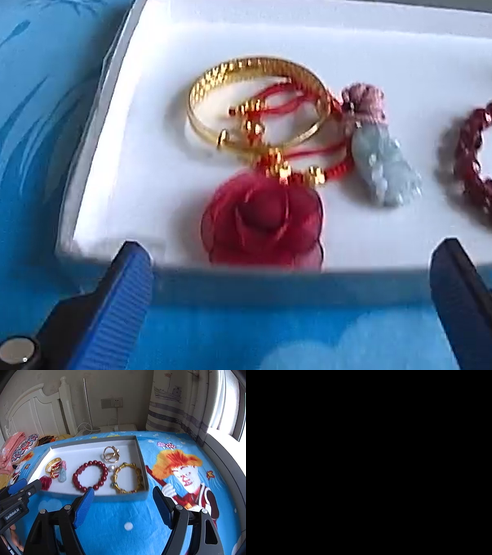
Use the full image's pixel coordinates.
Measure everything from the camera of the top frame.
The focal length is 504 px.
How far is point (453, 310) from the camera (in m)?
0.098
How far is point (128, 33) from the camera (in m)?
0.220
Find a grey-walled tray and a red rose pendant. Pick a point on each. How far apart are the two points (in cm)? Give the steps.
Grey-walled tray: at (98, 110), depth ~ 18.0 cm
Red rose pendant: at (266, 220), depth ~ 16.1 cm
Gap in the image plane ~ 7.4 cm
Depth gap = 18.0 - 16.1 = 1.9 cm
Straight-line distance = sqrt(gap in the image plane**2 + depth gap**2) = sqrt(7.4**2 + 1.9**2) = 7.6 cm
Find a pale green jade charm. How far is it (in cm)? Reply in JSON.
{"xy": [382, 167], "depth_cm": 19.3}
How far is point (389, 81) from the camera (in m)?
0.251
